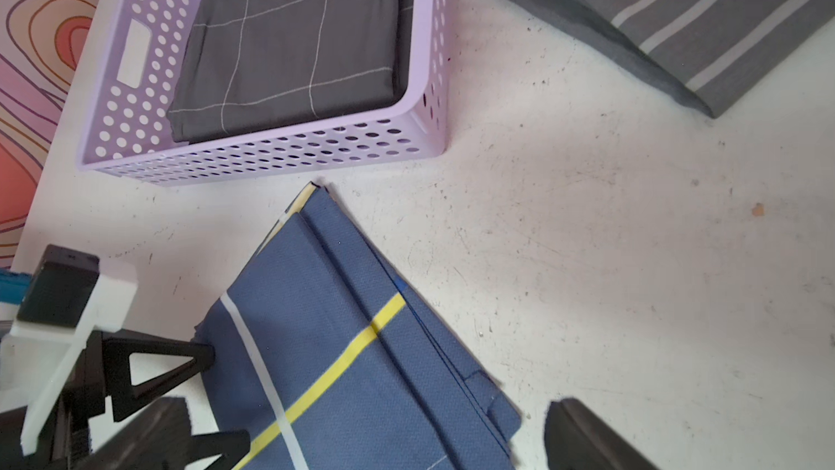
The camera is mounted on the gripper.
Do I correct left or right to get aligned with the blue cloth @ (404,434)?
Right
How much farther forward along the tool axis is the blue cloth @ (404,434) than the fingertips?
Around 3.2 inches
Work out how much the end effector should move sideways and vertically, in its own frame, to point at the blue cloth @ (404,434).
Right: 0.6 inches, then down: 4.9 inches
